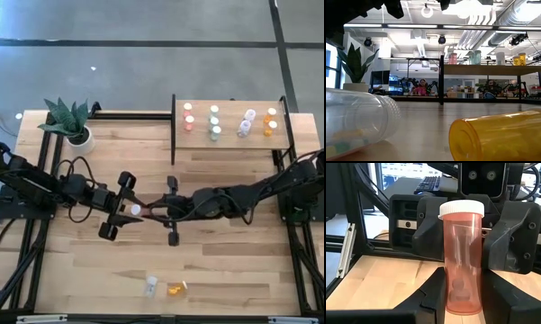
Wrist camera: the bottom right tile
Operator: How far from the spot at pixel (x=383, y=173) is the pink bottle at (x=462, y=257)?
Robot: 303.5 centimeters.
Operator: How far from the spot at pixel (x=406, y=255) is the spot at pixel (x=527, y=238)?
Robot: 43.8 centimeters.
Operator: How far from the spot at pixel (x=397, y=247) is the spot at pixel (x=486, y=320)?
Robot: 13.8 centimeters.
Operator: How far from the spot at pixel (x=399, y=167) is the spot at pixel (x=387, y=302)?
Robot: 271.6 centimeters.
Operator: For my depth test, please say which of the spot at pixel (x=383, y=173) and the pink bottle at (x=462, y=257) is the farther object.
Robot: The spot at pixel (x=383, y=173).
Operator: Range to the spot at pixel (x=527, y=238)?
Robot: 13.5 centimeters.
